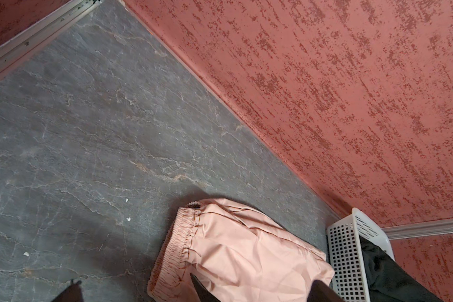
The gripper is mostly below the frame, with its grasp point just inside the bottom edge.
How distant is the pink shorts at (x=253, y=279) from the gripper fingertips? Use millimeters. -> About 398 mm.
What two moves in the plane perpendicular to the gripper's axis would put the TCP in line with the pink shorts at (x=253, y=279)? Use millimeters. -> Right by 115 mm / down by 296 mm.
